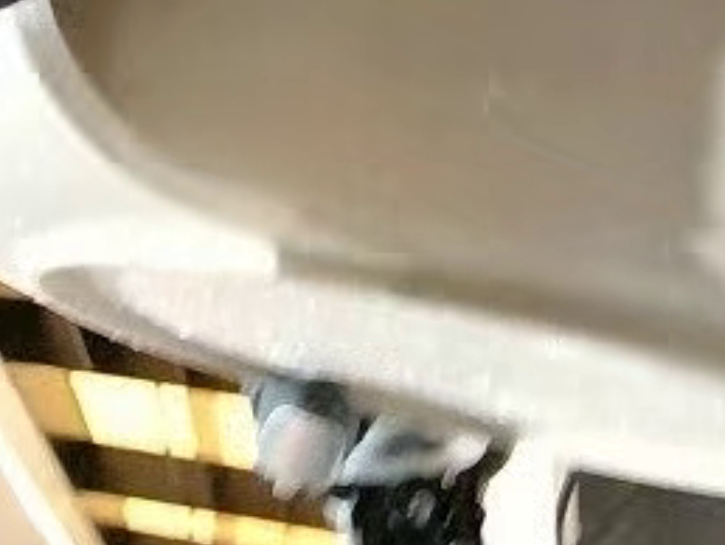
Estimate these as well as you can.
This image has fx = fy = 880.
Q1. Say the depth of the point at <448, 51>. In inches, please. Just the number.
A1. 3.4

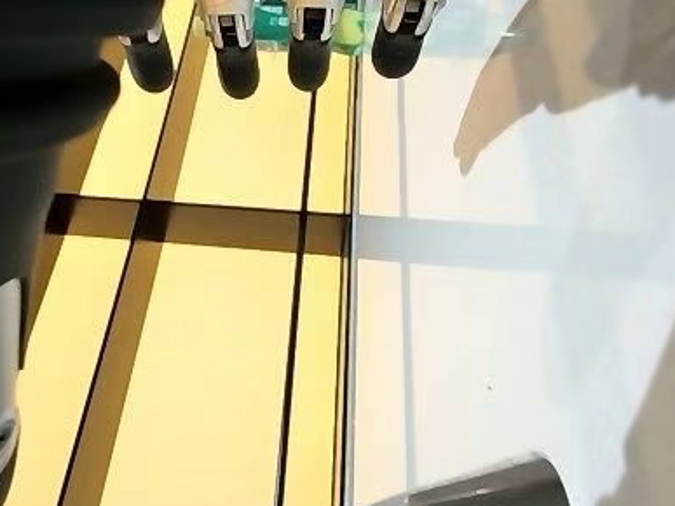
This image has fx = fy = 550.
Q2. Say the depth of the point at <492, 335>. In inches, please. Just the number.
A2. 6.0

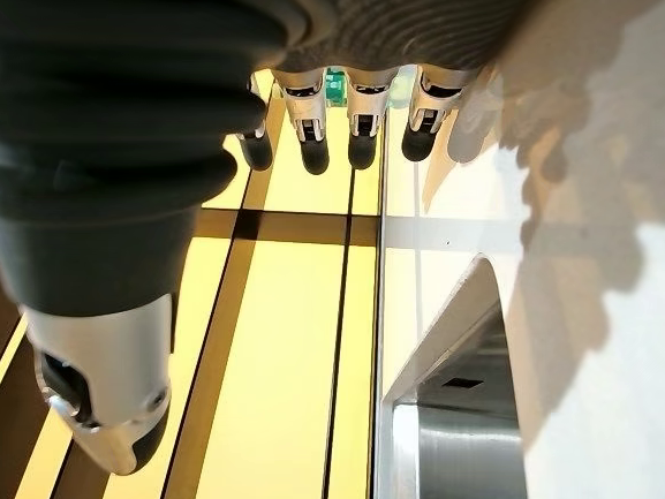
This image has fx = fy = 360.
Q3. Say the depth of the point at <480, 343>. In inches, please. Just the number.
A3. 6.0

